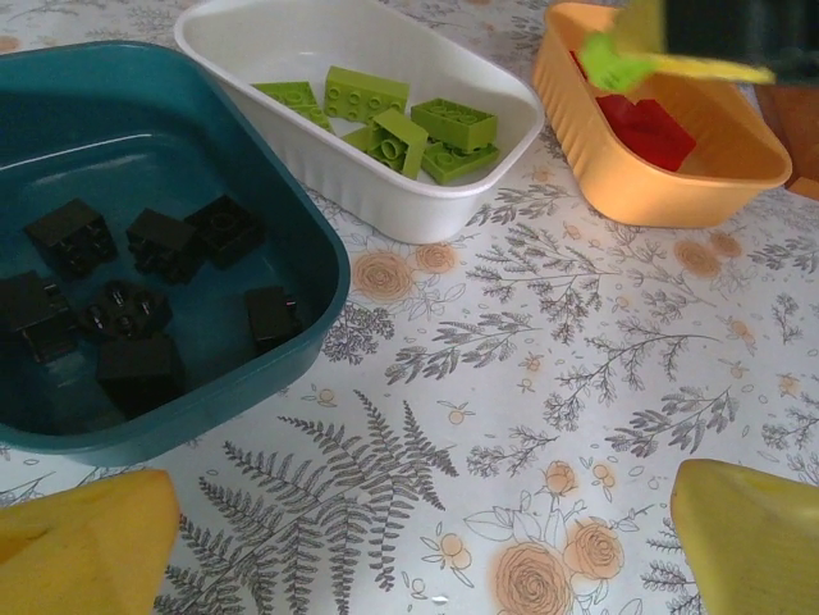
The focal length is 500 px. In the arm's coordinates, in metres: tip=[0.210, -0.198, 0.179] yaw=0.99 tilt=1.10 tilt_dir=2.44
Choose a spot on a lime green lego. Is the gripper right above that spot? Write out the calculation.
Lime green lego: at (356, 96)
Spot straight below the gripper: (343, 597)
Offset right in the image: about -0.020 m (measured parallel to the ground, though from here the point appears right of the landing spot)
Offset up in the image: about 0.330 m
Image right, in the arm's axes = (cos(yaw), sin(yaw)) = (cos(0.99), sin(0.99)) = (0.549, 0.836)
Image up, in the arm's axes = (-sin(yaw), cos(yaw)) = (-0.836, 0.549)
Move = offset right * image right + offset up * image up = -0.020 * (0.549, 0.836) + 0.330 * (-0.836, 0.549) = (-0.287, 0.164) m
Target = tip + move = (0.210, -0.198) + (-0.287, 0.164) = (-0.077, -0.034) m
Length of the move = sqrt((-0.287)^2 + 0.164^2) = 0.331 m
Lined up (within 0.02 m)? 0.331 >= 0.02, so no
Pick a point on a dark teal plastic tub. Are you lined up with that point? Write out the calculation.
Dark teal plastic tub: at (123, 127)
Spot straight below the gripper: (343, 597)
Offset right in the image: about -0.171 m
Offset up in the image: about 0.269 m
Image right, in the arm's axes = (cos(yaw), sin(yaw)) = (cos(0.99), sin(0.99)) = (0.549, 0.836)
Image up, in the arm's axes = (-sin(yaw), cos(yaw)) = (-0.836, 0.549)
Move = offset right * image right + offset up * image up = -0.171 * (0.549, 0.836) + 0.269 * (-0.836, 0.549) = (-0.319, 0.005) m
Target = tip + move = (0.210, -0.198) + (-0.319, 0.005) = (-0.109, -0.193) m
Length of the move = sqrt((-0.319)^2 + 0.005^2) = 0.319 m
Lined up (within 0.02 m)? 0.319 >= 0.02, so no
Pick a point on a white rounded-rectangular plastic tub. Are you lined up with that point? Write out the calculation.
White rounded-rectangular plastic tub: at (248, 41)
Spot straight below the gripper: (343, 597)
Offset right in the image: about -0.107 m
Offset up in the image: about 0.373 m
Image right, in the arm's axes = (cos(yaw), sin(yaw)) = (cos(0.99), sin(0.99)) = (0.549, 0.836)
Image up, in the arm's axes = (-sin(yaw), cos(yaw)) = (-0.836, 0.549)
Move = offset right * image right + offset up * image up = -0.107 * (0.549, 0.836) + 0.373 * (-0.836, 0.549) = (-0.371, 0.115) m
Target = tip + move = (0.210, -0.198) + (-0.371, 0.115) = (-0.161, -0.083) m
Length of the move = sqrt((-0.371)^2 + 0.115^2) = 0.388 m
Lined up (within 0.02 m)? 0.388 >= 0.02, so no
